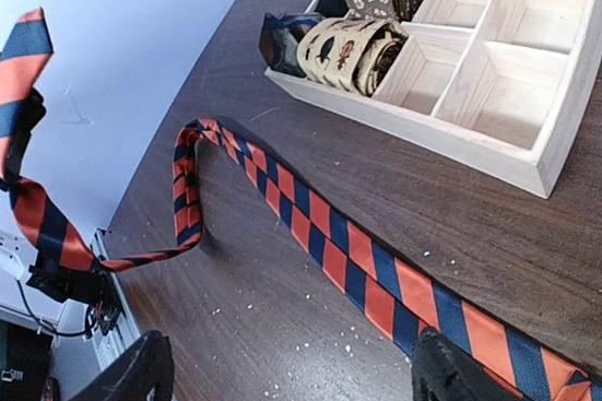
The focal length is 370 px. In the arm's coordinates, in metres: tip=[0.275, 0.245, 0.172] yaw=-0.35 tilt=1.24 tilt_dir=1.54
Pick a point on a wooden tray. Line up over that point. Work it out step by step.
Wooden tray: pixel (488, 83)
Spot straight below the gripper: (466, 365)
Error right in the picture ~ 0.078 m
Error up in the picture ~ 0.182 m
Picture right, in the arm's axes = (cos(yaw), sin(yaw)) = (cos(-0.35), sin(-0.35)) = (0.939, -0.343)
Picture up, in the arm's axes = (-sin(yaw), cos(yaw)) = (0.343, 0.939)
Move = error right * picture right + error up * picture up = 0.078 * (0.939, -0.343) + 0.182 * (0.343, 0.939) = (0.136, 0.144) m
Goal = tip + move = (0.275, 0.245) + (0.136, 0.144) = (0.411, 0.389) m
Distance to move = sqrt(0.136**2 + 0.144**2) = 0.198 m
Lined up before moving (within 0.02 m)? 0.198 >= 0.02, so no
